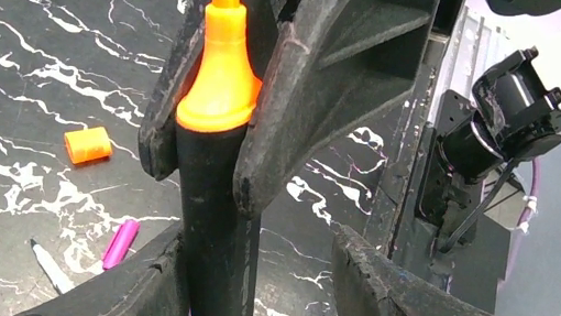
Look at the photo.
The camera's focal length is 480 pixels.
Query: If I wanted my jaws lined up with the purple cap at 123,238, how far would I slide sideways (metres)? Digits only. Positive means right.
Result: -0.107
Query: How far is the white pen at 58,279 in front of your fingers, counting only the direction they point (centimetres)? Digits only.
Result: 7.5
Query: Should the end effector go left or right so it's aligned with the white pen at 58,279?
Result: left
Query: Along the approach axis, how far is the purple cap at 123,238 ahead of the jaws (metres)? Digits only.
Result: 0.111
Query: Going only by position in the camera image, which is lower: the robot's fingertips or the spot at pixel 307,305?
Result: the spot at pixel 307,305
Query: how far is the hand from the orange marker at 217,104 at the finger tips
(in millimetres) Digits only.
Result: 64
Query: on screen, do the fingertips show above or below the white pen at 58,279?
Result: above
